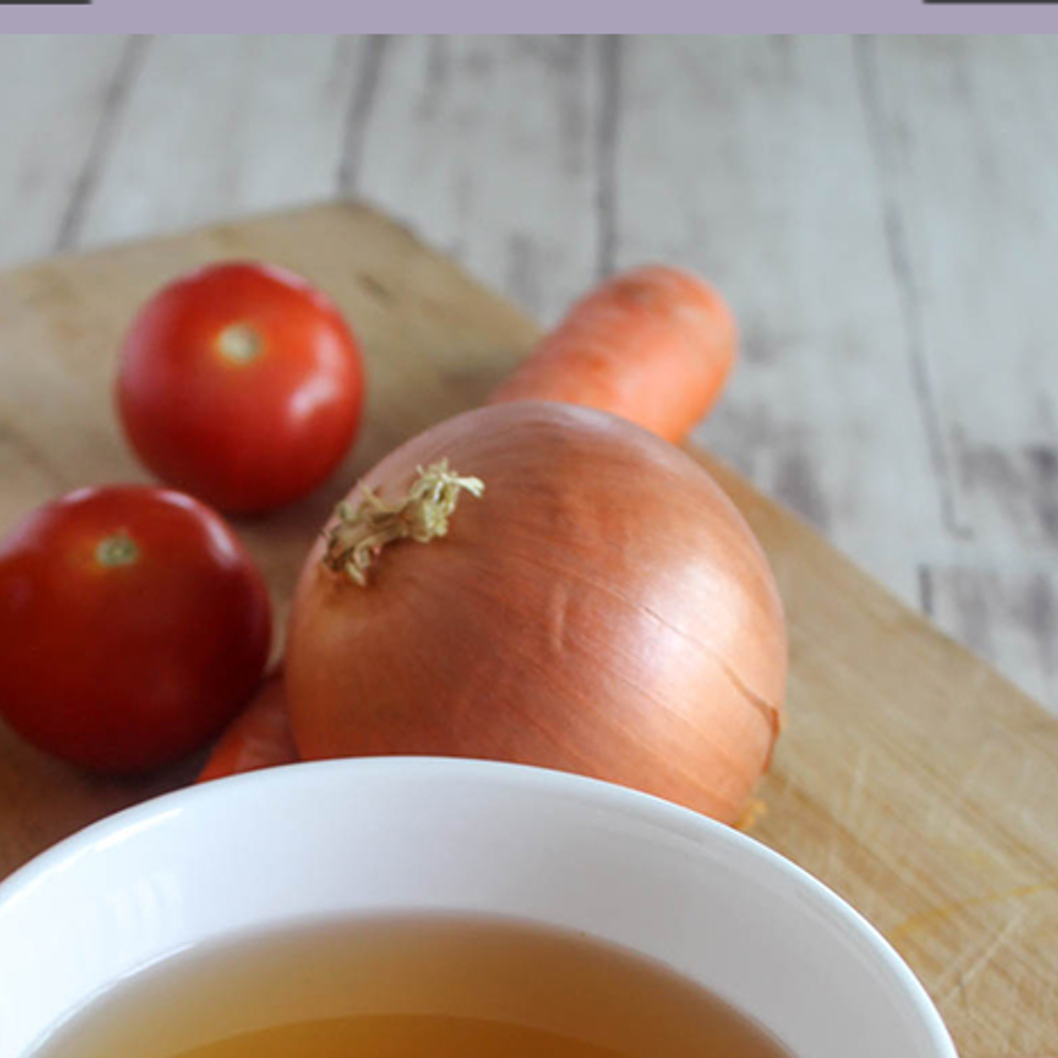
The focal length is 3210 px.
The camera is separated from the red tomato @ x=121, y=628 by 57.7 cm.
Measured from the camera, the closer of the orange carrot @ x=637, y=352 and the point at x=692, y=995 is the point at x=692, y=995.
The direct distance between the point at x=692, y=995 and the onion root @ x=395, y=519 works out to 10.3 cm.
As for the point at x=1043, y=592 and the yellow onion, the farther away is the point at x=1043, y=592.
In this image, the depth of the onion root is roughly 53.6 cm.
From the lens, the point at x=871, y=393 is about 86.1 cm away.
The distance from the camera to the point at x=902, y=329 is 90.3 cm.
